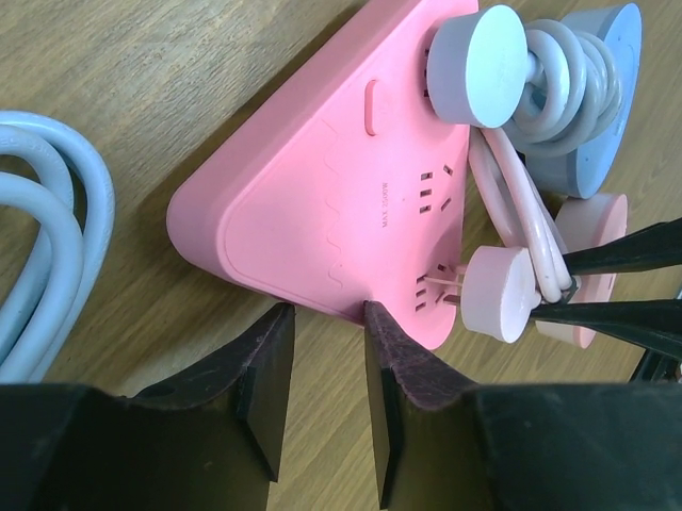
Operator: What's the range from the camera to the surface at [226, 116]?
Robot: 146 millimeters.
Operator: Where along the depth axis is the surface at [605, 240], counting from the camera?
Robot: 231 millimeters.
Operator: Quick one: depth of the surface at [54, 70]?
Robot: 116 millimeters.
